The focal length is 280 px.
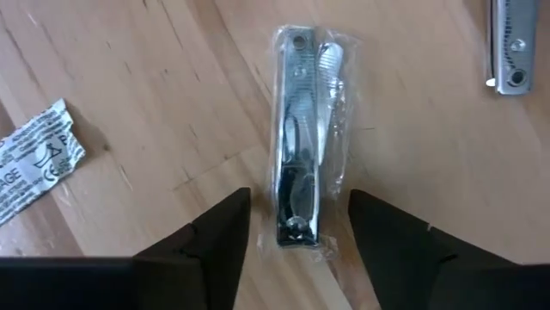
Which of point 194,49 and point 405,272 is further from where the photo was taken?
point 194,49

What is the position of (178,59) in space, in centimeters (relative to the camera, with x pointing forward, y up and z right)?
(11.0, 3.9, -3.9)

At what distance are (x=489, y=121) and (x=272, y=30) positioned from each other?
90 mm

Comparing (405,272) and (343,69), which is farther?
(343,69)

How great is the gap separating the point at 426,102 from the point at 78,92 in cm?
13.8

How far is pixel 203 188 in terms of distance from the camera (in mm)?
111

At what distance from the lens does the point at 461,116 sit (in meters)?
0.10

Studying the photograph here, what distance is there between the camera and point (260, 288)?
0.365 feet

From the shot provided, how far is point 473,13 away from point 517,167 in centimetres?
6.1

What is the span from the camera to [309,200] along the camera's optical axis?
0.10 metres

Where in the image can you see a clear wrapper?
[302,147]

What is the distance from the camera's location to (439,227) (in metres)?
0.11

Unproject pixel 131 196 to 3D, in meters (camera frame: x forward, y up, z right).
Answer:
(0.113, -0.016, -0.059)

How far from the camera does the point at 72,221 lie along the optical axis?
0.374 feet

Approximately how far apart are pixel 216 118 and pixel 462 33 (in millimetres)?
99

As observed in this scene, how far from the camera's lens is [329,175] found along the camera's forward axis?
108 millimetres

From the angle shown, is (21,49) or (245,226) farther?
(21,49)

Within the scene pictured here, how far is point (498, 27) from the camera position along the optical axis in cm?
10.1
